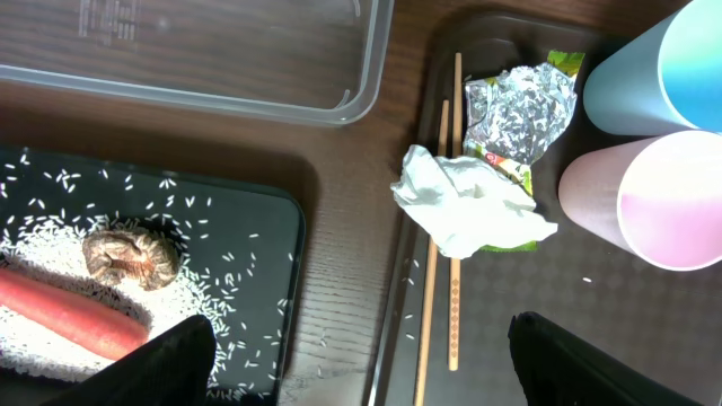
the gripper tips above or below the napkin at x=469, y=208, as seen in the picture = below
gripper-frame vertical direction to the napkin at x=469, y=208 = down
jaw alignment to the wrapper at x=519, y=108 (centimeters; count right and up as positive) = [+10.6, +2.1]
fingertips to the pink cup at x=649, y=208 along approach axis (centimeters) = 13.6
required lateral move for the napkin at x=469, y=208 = right
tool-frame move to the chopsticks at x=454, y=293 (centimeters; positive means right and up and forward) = [+6.9, -11.2, +14.9]
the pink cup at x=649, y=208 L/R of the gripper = right
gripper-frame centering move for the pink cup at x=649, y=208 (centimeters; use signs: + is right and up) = [+18.2, -3.2]
